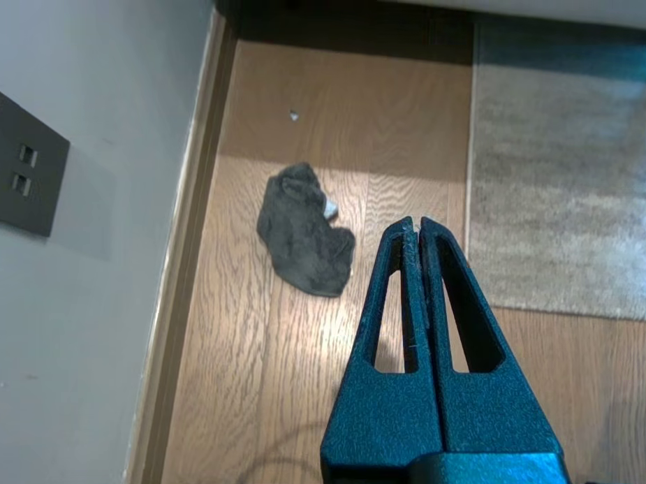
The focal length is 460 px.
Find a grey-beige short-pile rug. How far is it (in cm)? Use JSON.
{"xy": [645, 217], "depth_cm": 72.0}
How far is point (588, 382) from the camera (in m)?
0.676
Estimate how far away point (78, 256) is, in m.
0.414
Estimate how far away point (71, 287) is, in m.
0.408
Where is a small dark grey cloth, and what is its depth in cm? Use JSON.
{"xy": [310, 246], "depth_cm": 64.5}
